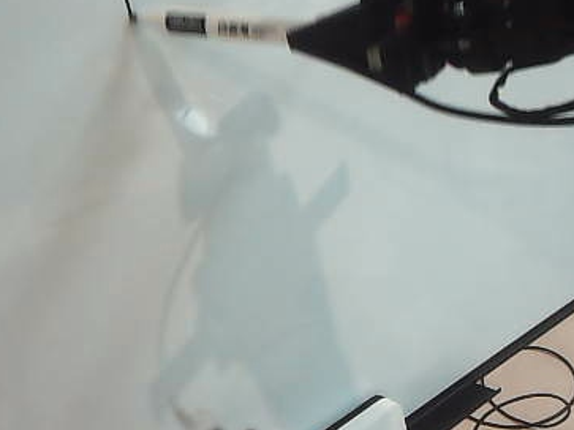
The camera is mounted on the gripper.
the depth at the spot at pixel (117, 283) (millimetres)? about 503 millimetres
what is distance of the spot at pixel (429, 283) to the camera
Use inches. about 26.5 inches
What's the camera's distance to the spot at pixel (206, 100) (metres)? about 0.496 metres
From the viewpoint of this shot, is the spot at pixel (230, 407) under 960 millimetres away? yep
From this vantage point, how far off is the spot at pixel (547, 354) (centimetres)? about 174.1 centimetres
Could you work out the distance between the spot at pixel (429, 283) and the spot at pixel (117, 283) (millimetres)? about 302 millimetres
